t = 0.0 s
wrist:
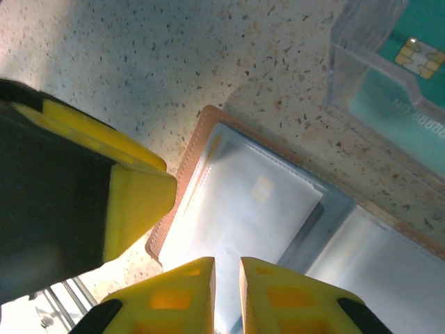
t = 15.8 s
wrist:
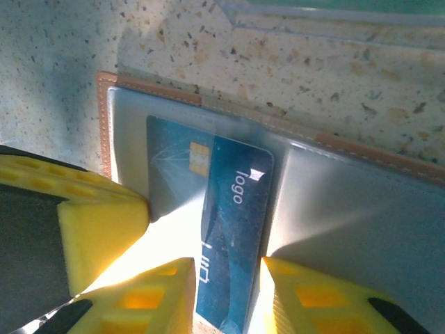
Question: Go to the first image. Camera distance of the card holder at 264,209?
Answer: Depth: 12.3 centimeters.

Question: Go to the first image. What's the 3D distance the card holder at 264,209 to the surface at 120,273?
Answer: Roughly 14.3 centimeters in a straight line.

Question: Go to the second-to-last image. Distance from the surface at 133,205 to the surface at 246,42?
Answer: Around 9.5 centimeters, point to point.

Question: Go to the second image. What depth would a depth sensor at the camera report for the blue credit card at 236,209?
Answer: Somewhere near 9.8 centimeters.

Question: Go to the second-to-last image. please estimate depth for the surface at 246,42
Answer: It's roughly 13.3 centimeters from the lens.

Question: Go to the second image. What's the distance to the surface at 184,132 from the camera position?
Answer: 10.4 centimeters, roughly.

